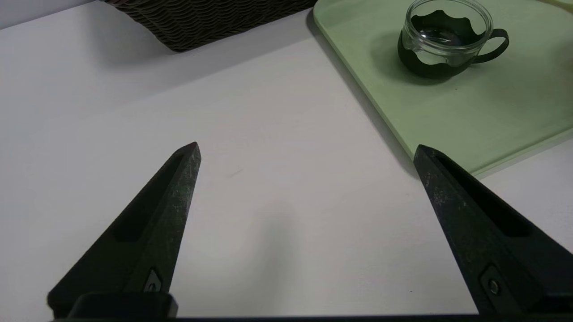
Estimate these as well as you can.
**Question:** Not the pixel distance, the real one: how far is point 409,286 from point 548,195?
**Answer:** 14 centimetres

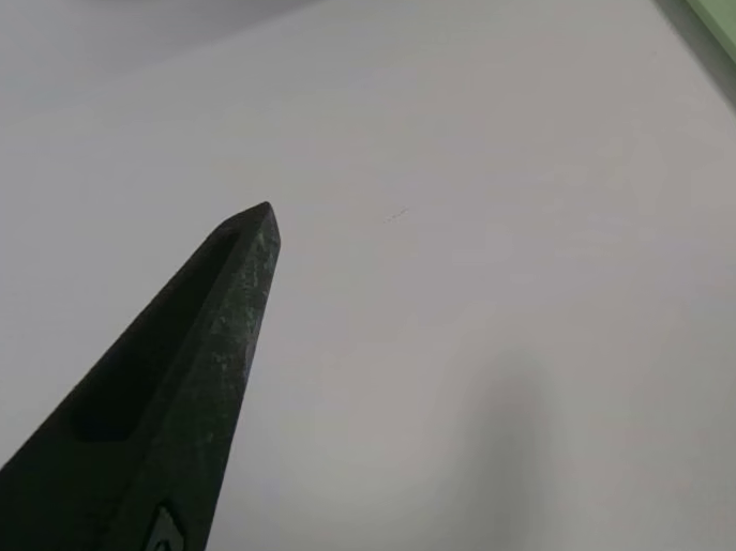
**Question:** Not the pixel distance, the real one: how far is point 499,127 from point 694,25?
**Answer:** 9 centimetres

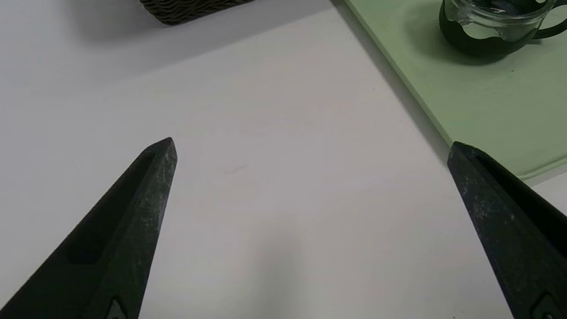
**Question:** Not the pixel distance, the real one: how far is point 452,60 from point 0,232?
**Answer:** 38 centimetres

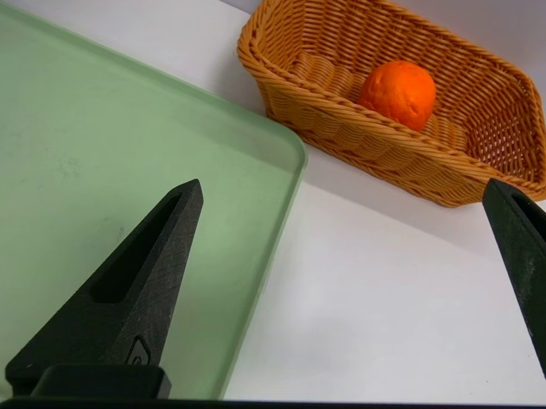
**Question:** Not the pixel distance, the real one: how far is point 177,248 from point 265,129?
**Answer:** 27 centimetres

